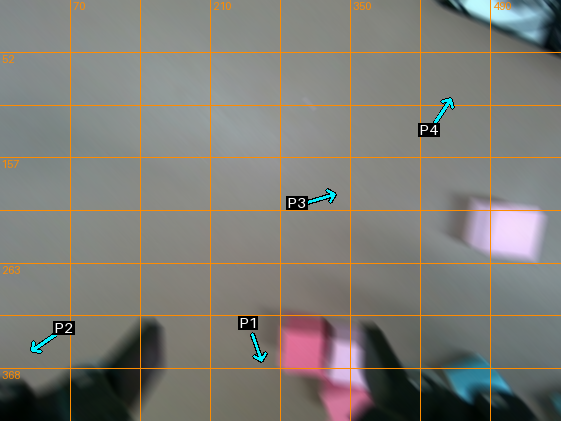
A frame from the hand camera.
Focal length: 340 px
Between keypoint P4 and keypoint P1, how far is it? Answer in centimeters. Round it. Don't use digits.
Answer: Forty-nine centimetres
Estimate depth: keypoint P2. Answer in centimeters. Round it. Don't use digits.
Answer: Fifty-nine centimetres
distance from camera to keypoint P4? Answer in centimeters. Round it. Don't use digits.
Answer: Forty-eight centimetres
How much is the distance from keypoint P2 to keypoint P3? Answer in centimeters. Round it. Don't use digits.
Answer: Fifty-eight centimetres
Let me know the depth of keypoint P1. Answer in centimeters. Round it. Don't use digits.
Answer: Fifty-four centimetres
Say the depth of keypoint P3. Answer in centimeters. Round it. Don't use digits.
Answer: Fifty-one centimetres
